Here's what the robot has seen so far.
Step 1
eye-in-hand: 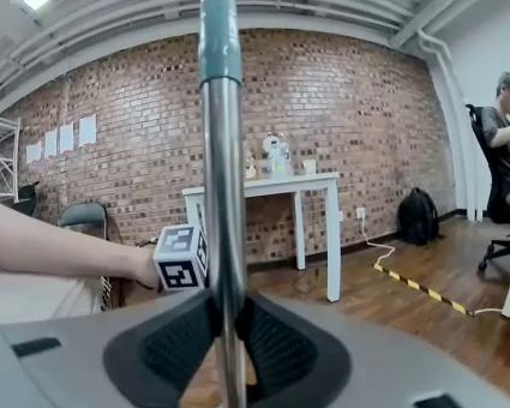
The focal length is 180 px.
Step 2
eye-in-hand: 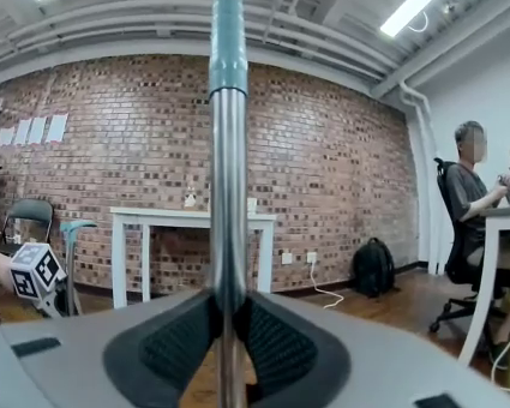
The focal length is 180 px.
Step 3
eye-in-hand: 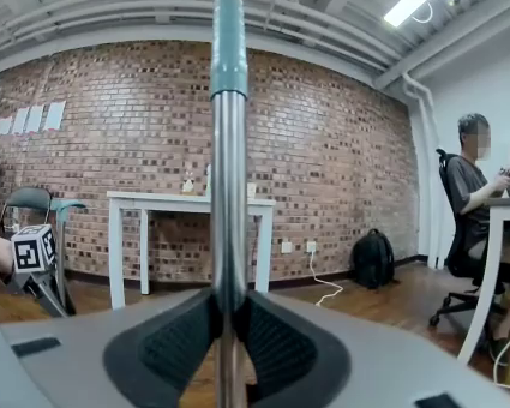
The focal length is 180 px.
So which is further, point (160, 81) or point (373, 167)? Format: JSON {"answer": "point (373, 167)"}
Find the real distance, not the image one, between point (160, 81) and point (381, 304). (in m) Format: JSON {"answer_m": 2.66}
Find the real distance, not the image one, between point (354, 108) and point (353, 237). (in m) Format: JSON {"answer_m": 1.49}
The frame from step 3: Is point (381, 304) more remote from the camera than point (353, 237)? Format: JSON {"answer": false}
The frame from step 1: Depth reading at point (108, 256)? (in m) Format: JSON {"answer_m": 0.23}
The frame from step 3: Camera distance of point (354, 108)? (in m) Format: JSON {"answer_m": 1.93}
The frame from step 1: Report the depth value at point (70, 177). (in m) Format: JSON {"answer_m": 1.23}
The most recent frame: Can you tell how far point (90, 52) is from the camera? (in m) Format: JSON {"answer_m": 1.06}
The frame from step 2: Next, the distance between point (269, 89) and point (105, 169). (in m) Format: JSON {"answer_m": 1.76}
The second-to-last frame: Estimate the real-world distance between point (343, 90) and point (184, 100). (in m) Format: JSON {"answer_m": 1.98}
